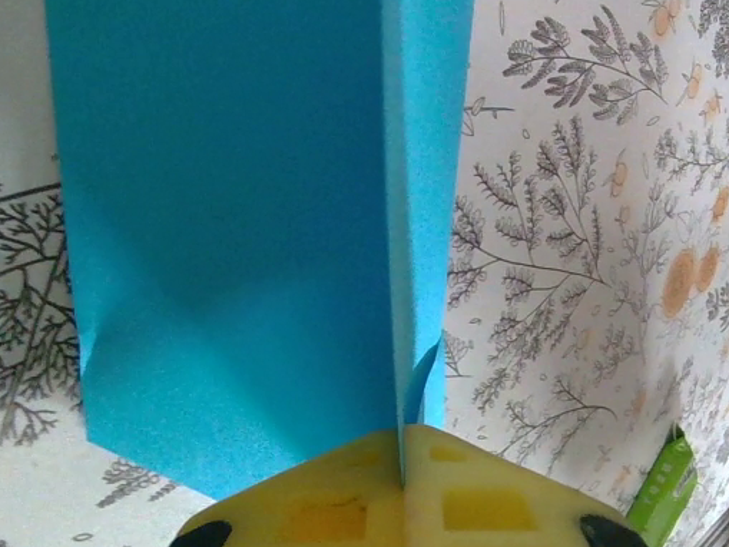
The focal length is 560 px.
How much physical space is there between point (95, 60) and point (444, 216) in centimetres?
9.2

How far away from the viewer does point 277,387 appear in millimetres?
124

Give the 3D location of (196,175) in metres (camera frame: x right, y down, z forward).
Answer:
(-0.030, -0.018, 0.102)

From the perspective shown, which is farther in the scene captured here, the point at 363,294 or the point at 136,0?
the point at 363,294

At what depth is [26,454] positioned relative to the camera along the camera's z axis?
0.102m

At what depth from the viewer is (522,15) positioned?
15.3 centimetres

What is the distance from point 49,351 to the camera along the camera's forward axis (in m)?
0.100

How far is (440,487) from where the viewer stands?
72 millimetres

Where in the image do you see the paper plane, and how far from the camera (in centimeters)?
[232, 192], 10.7 centimeters

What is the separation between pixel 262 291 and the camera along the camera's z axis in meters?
0.116

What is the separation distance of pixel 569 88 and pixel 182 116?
5.17 inches

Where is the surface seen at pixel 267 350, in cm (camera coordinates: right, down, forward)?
(-2.1, 1.6, 12.1)

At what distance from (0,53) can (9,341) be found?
0.046 m

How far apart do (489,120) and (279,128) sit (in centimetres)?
7.3

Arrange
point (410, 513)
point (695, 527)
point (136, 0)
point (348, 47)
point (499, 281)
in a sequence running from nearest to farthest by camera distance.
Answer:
point (410, 513) → point (136, 0) → point (348, 47) → point (499, 281) → point (695, 527)

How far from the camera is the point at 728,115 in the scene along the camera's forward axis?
27.2 centimetres

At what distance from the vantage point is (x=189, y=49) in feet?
0.311

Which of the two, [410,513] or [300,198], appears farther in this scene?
[300,198]
